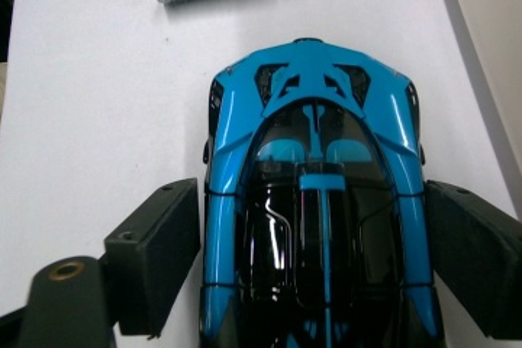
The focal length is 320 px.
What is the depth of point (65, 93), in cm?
12.7
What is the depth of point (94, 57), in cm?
13.2
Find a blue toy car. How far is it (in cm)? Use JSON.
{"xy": [318, 268], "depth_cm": 6.8}
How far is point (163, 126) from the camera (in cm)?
12.2
